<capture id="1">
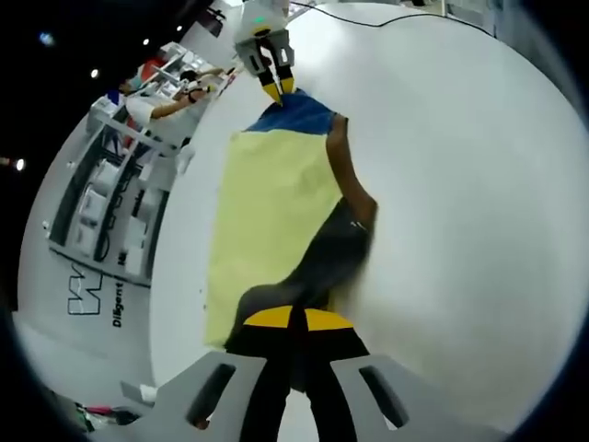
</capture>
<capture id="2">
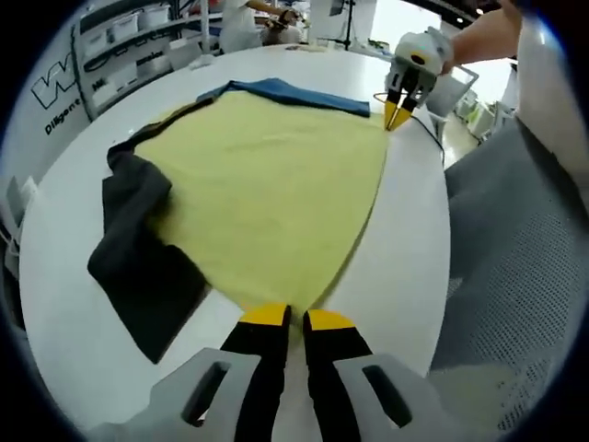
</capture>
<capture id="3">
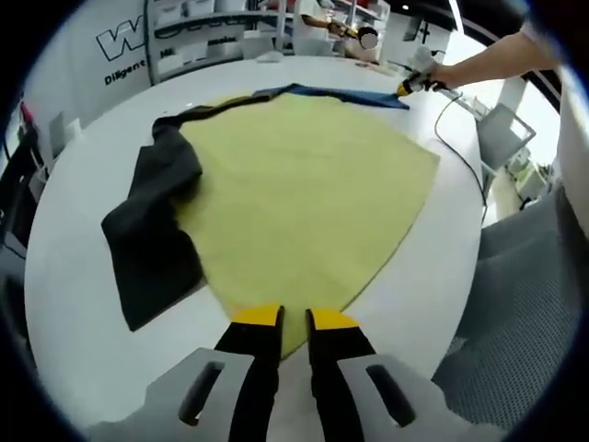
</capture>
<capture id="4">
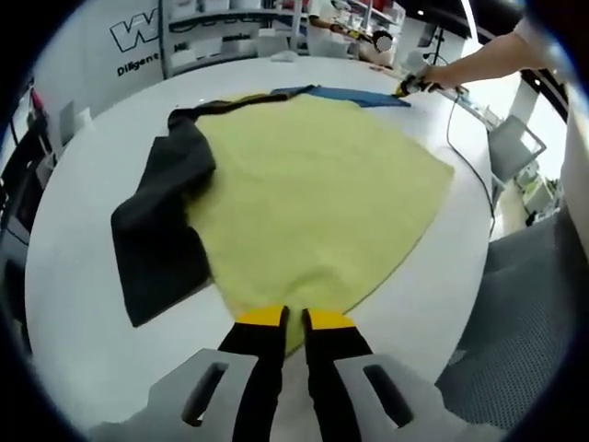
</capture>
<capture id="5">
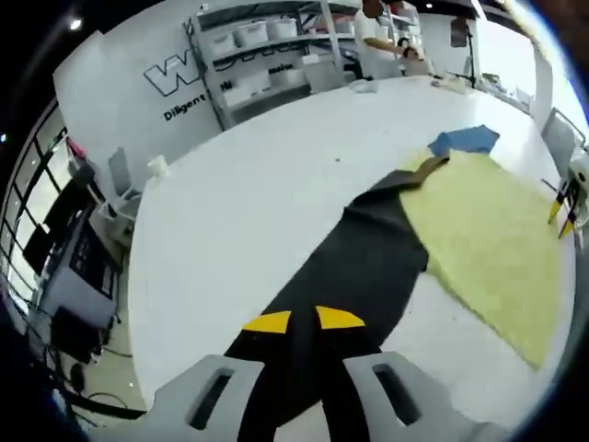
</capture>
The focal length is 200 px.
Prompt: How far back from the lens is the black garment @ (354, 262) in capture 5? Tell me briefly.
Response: Its depth is about 21.5 centimetres.

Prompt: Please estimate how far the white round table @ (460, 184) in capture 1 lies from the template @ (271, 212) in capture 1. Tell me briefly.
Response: approx 18.3 centimetres

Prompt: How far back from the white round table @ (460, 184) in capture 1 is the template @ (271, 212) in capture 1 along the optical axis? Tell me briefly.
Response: Depth difference is 10.9 centimetres.

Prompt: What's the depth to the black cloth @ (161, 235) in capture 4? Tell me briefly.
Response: 13.3 centimetres.

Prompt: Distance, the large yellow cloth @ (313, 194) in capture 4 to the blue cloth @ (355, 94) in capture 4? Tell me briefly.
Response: My estimate is 40.2 centimetres.

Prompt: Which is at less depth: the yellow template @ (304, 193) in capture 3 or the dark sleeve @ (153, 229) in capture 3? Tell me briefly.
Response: The dark sleeve, I think.

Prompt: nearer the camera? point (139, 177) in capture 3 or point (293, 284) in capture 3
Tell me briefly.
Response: point (293, 284) in capture 3

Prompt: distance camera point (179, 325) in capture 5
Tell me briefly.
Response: About 20.2 centimetres.

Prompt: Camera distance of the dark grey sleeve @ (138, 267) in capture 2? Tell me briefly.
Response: That's 11.4 centimetres.

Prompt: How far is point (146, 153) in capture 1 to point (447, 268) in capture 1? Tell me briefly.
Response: Best guess: 322.7 centimetres.

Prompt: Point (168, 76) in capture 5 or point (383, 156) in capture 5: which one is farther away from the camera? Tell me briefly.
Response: Looks like point (168, 76) in capture 5.

